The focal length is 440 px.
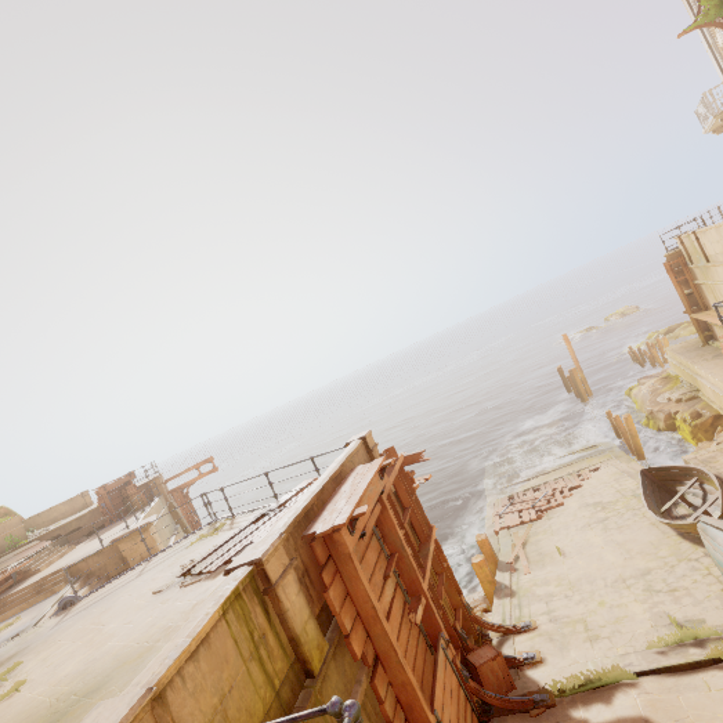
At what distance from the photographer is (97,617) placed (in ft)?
33.5

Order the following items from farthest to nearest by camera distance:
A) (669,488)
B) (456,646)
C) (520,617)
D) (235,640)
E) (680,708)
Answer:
(669,488), (520,617), (456,646), (680,708), (235,640)

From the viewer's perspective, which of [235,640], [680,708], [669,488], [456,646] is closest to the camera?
[235,640]

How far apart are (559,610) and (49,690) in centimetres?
1020

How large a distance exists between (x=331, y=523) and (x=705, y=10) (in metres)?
25.6

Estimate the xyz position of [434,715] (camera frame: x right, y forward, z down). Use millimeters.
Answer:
(1048, 6378, 5047)

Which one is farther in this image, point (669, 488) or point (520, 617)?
point (669, 488)

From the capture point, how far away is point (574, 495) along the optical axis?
1867 centimetres

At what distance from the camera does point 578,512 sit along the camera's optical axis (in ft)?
54.0

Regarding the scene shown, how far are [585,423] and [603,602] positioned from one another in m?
23.5

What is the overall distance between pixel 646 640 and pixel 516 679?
249 cm

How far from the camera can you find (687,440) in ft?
65.9

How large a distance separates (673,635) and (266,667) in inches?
294

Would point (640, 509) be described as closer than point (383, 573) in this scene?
No

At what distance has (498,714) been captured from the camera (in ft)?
25.6

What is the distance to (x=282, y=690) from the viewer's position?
465cm

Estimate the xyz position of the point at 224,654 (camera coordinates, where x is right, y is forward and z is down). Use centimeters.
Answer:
(-128, 419, 275)

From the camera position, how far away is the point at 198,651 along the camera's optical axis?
395 cm

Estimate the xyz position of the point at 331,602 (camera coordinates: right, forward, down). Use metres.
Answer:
(-0.39, 5.74, 3.10)

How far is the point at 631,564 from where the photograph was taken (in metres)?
11.2

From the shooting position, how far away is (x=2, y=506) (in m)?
26.4

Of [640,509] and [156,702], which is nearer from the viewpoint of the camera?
[156,702]

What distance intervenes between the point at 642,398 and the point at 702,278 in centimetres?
798
